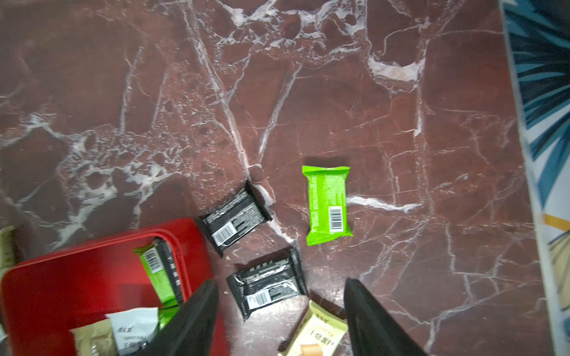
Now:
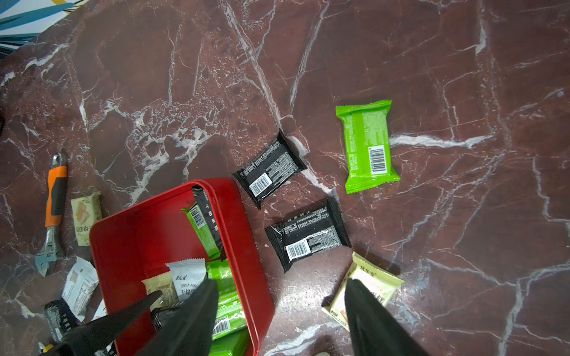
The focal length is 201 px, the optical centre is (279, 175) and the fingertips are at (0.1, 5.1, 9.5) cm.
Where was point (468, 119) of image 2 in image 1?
[406, 188]
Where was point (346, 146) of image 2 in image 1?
[309, 202]
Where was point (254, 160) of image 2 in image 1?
[219, 207]
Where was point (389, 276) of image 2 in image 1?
[338, 322]
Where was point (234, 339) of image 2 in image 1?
out of view
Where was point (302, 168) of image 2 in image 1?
[267, 219]
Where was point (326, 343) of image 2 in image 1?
out of view
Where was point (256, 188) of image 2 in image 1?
[220, 237]
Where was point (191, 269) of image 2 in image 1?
[139, 319]
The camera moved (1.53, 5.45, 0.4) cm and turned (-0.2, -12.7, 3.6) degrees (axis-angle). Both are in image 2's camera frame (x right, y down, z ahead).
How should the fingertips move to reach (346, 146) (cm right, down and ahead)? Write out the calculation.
Match in image 1: (309, 202)
Lens distortion: small
With the camera's turn undone = (309, 202) rotated by (0.2, 12.7, -3.6) degrees = (359, 199)
Disparity in y = 199 - 146 = 53 px
Pixels from centre = 199 - 175 = 24 px
Depth = (focal length × move down - pixels from centre × move ahead) / disparity = (201 × 5.45 - 24 × 0.4) / 53 = (1095.45 - 9.6) / 53 = 1085.85 / 53 = 20.5 cm
Right of the camera ≈ 6.8 cm
Down from the camera ≈ -2.7 cm
Offset = (right, down, depth) - fingertips = (6.8, -2.7, 20.5) - (0.1, 5.1, 9.5) = (6.7, -7.8, 11.0) cm
Would the fingertips close on that exact spot? no
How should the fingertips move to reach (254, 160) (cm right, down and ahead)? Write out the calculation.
Match in image 1: (219, 207)
Lens distortion: small
With the camera's turn undone = (219, 207) rotated by (0.2, 12.7, -3.6) degrees = (267, 207)
Disparity in y = 207 - 160 = 47 px
Pixels from centre = 207 - 175 = 32 px
Depth = (focal length × move down - pixels from centre × move ahead) / disparity = (201 × 5.45 - 32 × 0.4) / 47 = (1095.45 - 12.8) / 47 = 1082.65 / 47 = 23.0 cm
Right of the camera ≈ -2.9 cm
Down from the camera ≈ -1.5 cm
Offset = (right, down, depth) - fingertips = (-2.9, -1.5, 23.0) - (0.1, 5.1, 9.5) = (-3.0, -6.6, 13.5) cm
Would the fingertips close on that exact spot? no
